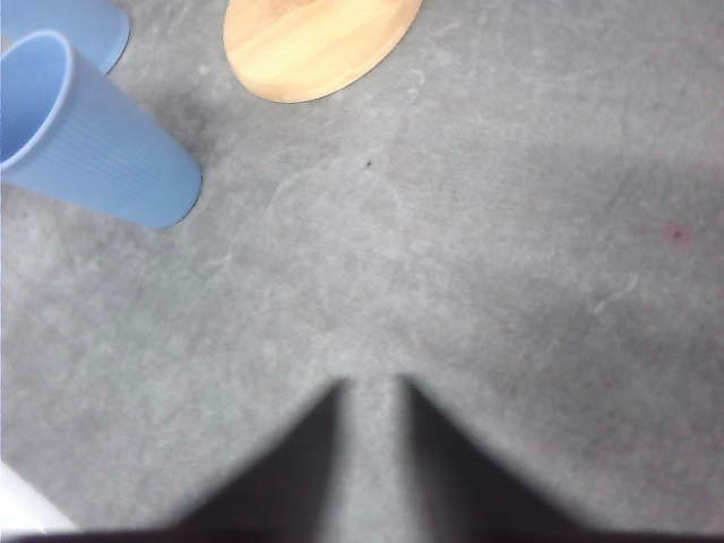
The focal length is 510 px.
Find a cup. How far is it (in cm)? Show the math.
Location: (82, 146)
Edge pixels: (41, 193), (128, 97)
Span in pixels = √((128 - 41)² + (193 - 97)²) = 130 px
True span ≈ 6.8 cm
Distance = focal length · true span / span in pixels = 510 · 6.8 / 130 = 26.7 cm
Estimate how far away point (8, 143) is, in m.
0.283
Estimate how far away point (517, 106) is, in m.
0.267
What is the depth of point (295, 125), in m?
0.324
